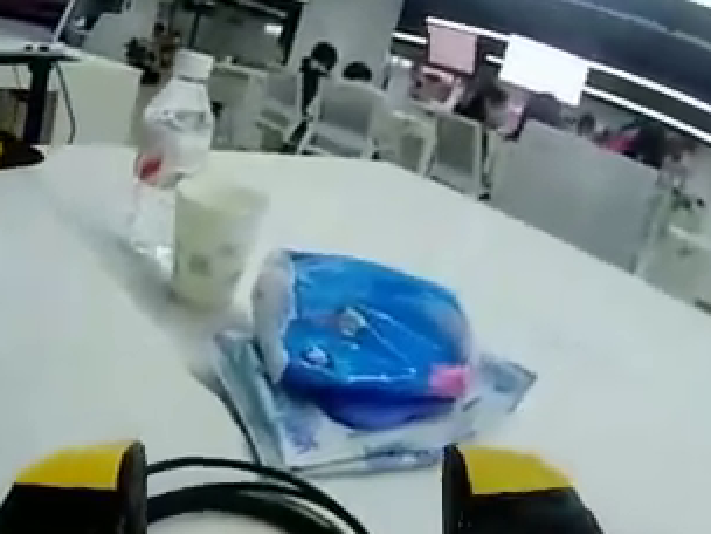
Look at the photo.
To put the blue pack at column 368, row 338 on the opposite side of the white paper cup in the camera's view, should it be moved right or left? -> left
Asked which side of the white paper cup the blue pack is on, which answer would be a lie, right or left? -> left
